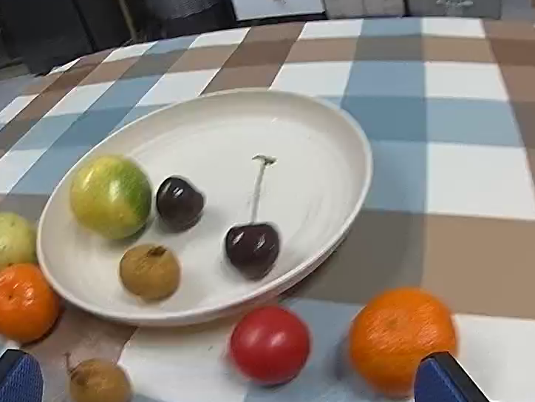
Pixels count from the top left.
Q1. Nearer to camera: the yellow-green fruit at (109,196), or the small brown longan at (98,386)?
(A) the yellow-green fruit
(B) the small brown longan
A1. (B) the small brown longan

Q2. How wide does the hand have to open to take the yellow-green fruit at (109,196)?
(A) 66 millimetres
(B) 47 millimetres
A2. (B) 47 millimetres

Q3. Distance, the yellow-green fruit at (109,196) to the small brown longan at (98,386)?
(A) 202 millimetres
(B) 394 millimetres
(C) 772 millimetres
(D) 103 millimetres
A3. (D) 103 millimetres

